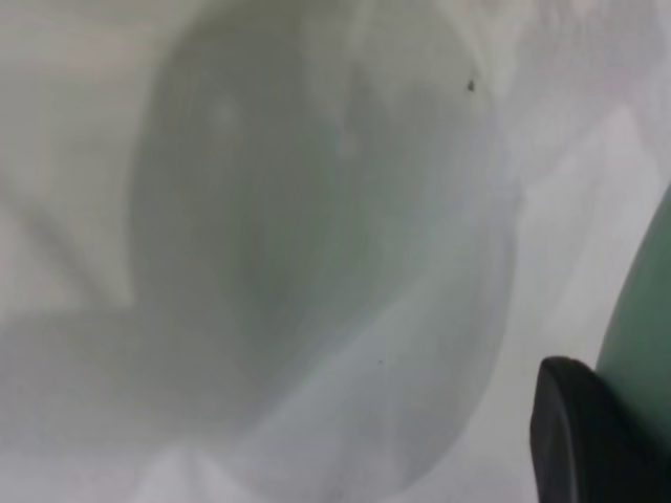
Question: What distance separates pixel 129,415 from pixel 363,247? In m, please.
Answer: 0.099 m

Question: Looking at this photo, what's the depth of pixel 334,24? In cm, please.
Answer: 21.1 cm

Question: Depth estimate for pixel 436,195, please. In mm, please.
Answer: 260 mm

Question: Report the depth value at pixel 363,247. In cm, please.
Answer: 23.2 cm

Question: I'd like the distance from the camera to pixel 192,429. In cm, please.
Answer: 18.5 cm

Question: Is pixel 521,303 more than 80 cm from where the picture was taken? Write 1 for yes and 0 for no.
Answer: 0

